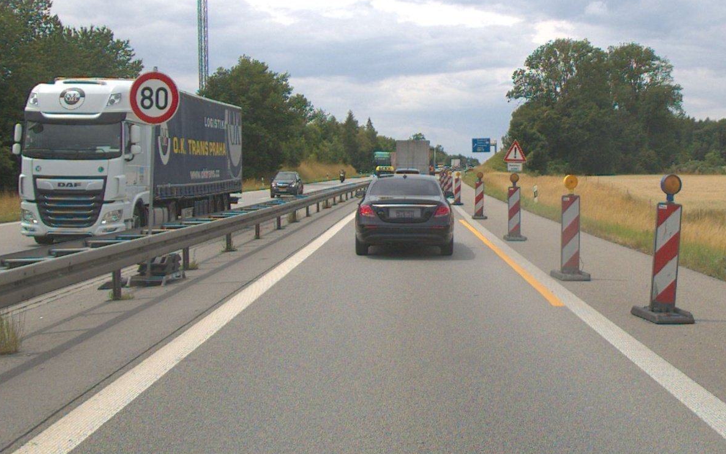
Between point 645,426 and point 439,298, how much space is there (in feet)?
20.6

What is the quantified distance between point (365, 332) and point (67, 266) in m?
3.08

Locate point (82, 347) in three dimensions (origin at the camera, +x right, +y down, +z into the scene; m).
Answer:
(-2.51, 1.03, 9.18)

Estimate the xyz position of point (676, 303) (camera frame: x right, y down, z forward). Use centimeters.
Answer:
(369, 86, 1151)

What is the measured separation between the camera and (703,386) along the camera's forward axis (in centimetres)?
700

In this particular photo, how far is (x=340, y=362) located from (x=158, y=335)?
231 centimetres

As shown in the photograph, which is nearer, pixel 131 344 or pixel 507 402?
pixel 507 402

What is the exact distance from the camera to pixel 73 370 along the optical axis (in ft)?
26.3

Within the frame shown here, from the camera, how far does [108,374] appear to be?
7748mm

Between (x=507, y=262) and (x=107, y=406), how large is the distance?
11165 millimetres

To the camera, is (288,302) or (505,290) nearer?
(288,302)

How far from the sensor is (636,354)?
831 centimetres

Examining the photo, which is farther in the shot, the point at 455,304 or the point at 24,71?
the point at 24,71

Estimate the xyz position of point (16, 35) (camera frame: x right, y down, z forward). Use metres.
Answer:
(-25.70, -13.62, 74.96)

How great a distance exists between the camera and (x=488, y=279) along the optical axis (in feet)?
46.7

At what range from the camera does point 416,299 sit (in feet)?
40.0

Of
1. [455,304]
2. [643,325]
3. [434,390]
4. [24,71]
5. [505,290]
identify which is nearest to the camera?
[434,390]

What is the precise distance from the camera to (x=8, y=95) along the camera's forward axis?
246 ft

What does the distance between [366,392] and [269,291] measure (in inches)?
239

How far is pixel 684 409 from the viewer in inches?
251

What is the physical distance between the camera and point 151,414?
643cm

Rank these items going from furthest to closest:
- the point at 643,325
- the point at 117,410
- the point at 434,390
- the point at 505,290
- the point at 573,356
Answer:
the point at 505,290 > the point at 643,325 > the point at 573,356 > the point at 434,390 > the point at 117,410

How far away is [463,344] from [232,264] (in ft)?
30.3
